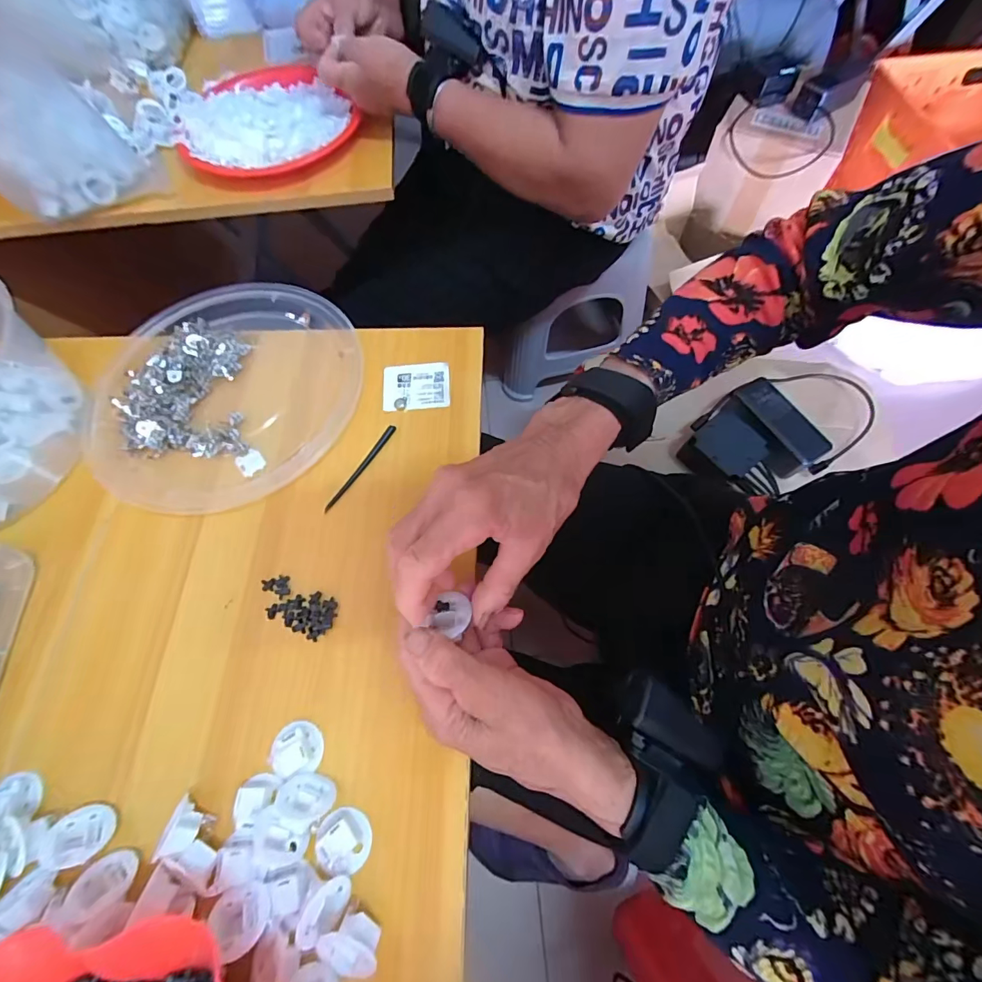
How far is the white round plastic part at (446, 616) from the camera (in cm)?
26.8
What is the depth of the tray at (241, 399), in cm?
40.6
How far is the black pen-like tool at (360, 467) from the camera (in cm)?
36.1
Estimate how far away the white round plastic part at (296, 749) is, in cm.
27.8
